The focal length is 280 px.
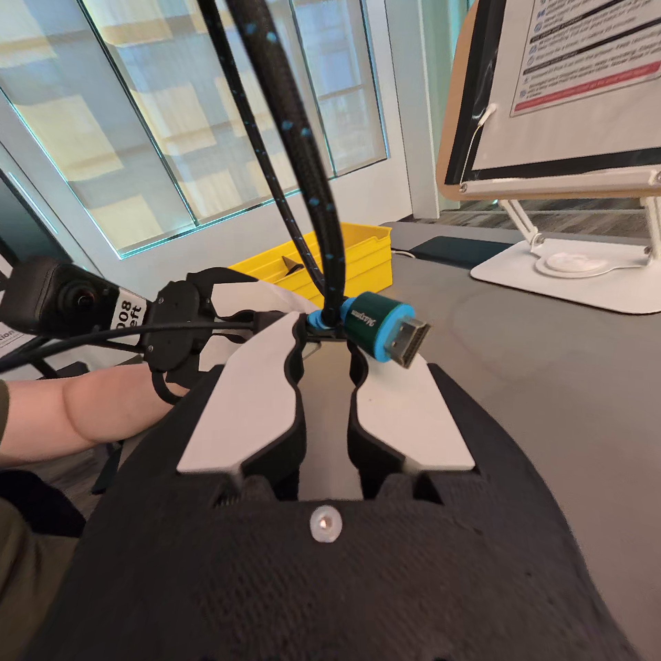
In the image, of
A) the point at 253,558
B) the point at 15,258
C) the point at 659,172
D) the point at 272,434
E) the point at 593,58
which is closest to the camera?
the point at 253,558

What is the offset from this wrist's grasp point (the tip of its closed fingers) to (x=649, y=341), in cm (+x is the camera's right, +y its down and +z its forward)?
(30.2, 1.7, 11.6)

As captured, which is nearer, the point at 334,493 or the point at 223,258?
the point at 334,493

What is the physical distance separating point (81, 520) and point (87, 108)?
2824 mm

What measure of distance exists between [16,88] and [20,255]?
5.945ft

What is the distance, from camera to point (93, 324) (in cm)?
17.9

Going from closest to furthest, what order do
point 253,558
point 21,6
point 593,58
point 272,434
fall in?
1. point 253,558
2. point 272,434
3. point 593,58
4. point 21,6

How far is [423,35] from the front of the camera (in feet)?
8.11

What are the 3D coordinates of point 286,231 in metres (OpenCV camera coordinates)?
(-0.468, -1.051, 2.934)

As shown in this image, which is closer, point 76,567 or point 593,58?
point 76,567

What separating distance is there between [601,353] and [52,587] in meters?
0.56

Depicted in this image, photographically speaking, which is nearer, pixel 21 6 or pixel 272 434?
pixel 272 434

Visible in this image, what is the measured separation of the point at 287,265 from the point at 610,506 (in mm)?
547

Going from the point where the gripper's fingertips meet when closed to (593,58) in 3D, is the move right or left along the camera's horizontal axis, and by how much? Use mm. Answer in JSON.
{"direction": "right", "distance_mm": 245}

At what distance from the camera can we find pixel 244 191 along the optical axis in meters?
2.67

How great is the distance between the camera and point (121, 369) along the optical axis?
335 millimetres

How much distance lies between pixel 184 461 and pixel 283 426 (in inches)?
0.94

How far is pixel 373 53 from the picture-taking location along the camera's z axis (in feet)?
8.94

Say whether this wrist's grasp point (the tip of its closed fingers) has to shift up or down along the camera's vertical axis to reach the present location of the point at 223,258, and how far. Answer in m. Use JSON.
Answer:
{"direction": "up", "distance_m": 0.703}

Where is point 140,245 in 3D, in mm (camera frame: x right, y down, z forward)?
(-1673, -749, 2447)

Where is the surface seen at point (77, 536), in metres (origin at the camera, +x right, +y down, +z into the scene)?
(-0.424, 0.346, 0.465)

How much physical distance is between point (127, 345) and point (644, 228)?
2752 millimetres

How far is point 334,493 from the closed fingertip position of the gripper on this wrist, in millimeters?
166

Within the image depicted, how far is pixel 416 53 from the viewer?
2593mm

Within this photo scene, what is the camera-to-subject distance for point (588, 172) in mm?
268

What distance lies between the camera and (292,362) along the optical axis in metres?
0.10

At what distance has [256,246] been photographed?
284.8 cm
